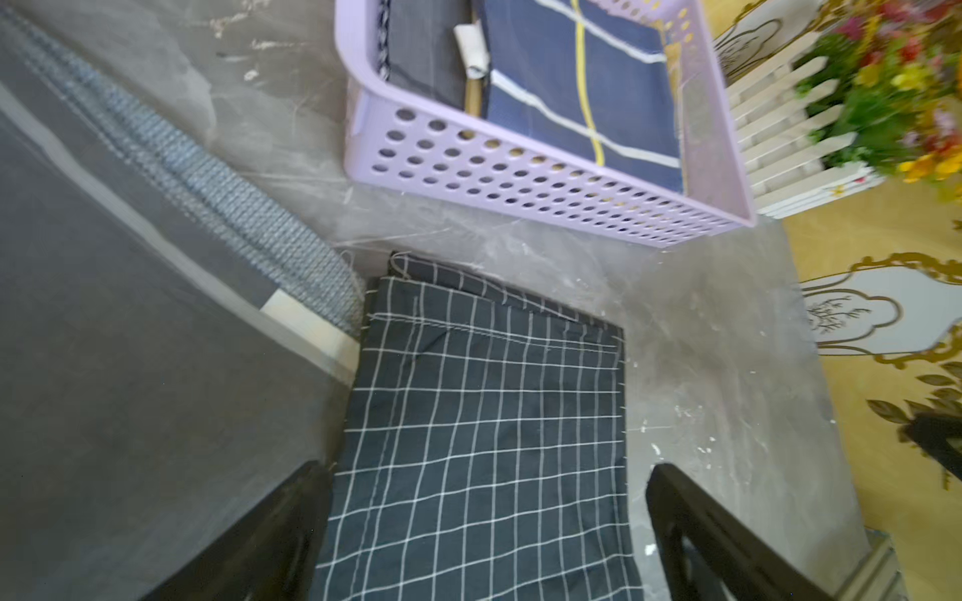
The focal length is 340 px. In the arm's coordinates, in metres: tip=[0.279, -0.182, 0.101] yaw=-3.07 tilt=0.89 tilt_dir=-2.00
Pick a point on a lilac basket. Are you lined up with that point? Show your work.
Lilac basket: at (422, 148)
Going straight down, the gripper lands at: (402, 448)
Offset right in the picture: about -0.006 m, ignoring height (the point only appears right of the landing spot because of the viewpoint)
Offset up in the picture: about 0.134 m
Picture right, in the arm's axes = (cos(yaw), sin(yaw)) = (cos(-3.07), sin(-3.07)) = (-0.997, -0.072)
Picture up, in the arm's axes = (-sin(yaw), cos(yaw)) = (0.072, -0.997)
Move = offset right * picture right + offset up * picture up = -0.006 * (-0.997, -0.072) + 0.134 * (0.072, -0.997) = (0.016, -0.133) m
Target = tip + move = (0.279, -0.182) + (0.016, -0.133) = (0.295, -0.315) m
Distance to move = sqrt(0.016^2 + (-0.133)^2) = 0.134 m
Lined up (within 0.02 m)? 0.134 >= 0.02, so no
